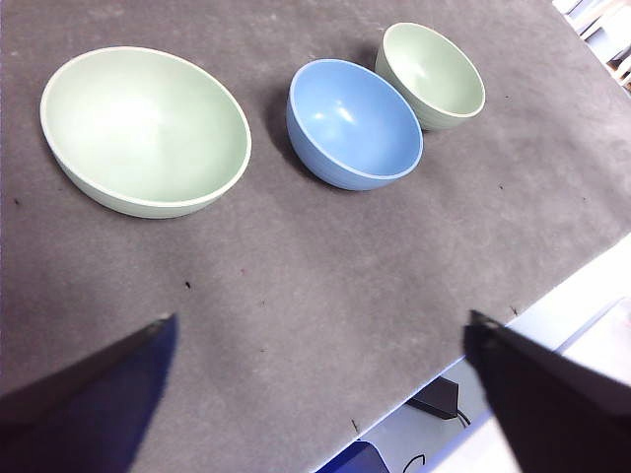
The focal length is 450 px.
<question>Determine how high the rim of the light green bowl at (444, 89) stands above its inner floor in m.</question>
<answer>0.052</answer>
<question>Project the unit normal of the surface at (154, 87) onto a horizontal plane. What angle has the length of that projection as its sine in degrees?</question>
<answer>65</answer>
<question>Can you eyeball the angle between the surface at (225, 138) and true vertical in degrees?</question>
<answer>34</answer>
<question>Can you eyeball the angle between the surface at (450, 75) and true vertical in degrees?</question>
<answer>34</answer>
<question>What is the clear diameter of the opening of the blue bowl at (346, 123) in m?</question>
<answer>0.134</answer>
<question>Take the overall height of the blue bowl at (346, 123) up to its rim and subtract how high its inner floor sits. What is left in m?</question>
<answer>0.051</answer>
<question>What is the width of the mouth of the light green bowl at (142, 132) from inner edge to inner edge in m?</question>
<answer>0.131</answer>
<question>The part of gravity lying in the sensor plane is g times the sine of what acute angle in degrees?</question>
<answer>38</answer>
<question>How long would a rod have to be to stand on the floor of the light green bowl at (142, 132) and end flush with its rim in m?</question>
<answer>0.053</answer>
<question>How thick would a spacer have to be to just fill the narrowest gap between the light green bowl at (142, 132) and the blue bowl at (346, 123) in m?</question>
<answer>0.040</answer>
